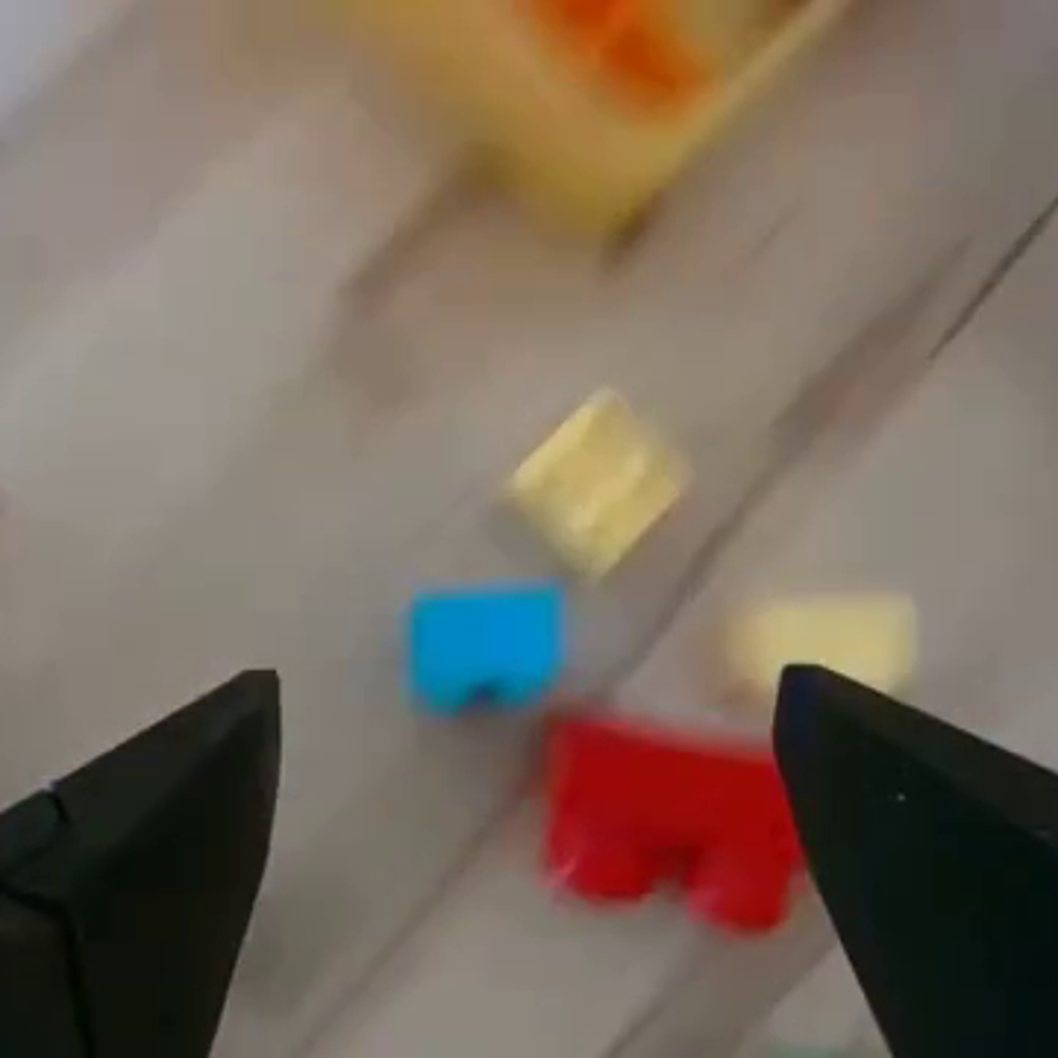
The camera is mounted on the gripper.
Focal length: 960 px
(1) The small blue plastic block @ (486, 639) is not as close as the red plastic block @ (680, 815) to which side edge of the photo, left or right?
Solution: right
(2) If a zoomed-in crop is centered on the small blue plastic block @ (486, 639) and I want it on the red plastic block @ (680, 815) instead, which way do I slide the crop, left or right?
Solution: right
